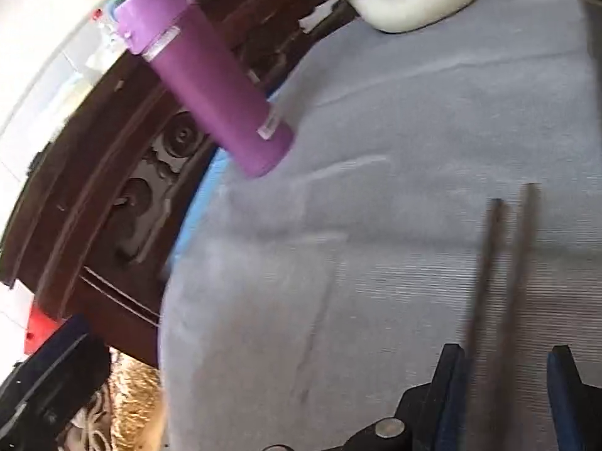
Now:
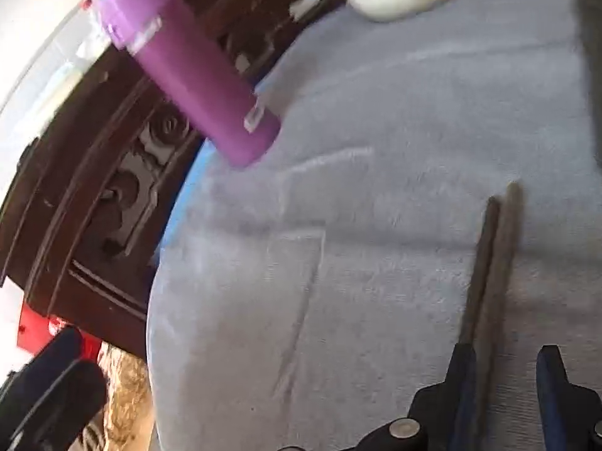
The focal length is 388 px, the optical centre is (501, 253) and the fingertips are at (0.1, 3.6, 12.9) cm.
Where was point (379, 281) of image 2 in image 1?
[399, 282]
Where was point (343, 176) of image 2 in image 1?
[361, 182]
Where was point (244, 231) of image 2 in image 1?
[260, 236]
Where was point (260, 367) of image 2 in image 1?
[276, 371]
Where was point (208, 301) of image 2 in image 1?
[222, 306]
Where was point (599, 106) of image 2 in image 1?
out of view
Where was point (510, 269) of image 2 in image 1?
[523, 269]
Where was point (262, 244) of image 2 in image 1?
[279, 248]
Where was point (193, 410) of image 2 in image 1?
[206, 415]
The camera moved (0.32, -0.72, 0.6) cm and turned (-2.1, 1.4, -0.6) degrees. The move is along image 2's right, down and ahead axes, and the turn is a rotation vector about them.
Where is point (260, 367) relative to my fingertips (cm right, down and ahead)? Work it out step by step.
In image 1: (276, 371)
Lens distortion: too large to triangulate
Depth ≈ 18.3 cm
Right of the camera ≈ -13.8 cm
Down from the camera ≈ 6.5 cm
From the fingertips = (right, down, depth) − fingertips = (-13.8, 6.5, 18.3) − (0.1, 3.6, 12.9) = (-13.9, 2.9, 5.4) cm
Between the fingers? no
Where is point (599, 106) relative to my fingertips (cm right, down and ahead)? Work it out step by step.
In image 1: out of view, so can't triangulate
Depth ≈ 14.5 cm
Right of the camera ≈ 3.9 cm
Down from the camera ≈ -5.9 cm
From the fingertips = (right, down, depth) − fingertips = (3.9, -5.9, 14.5) − (0.1, 3.6, 12.9) = (3.8, -9.5, 1.6) cm
Between the fingers? no
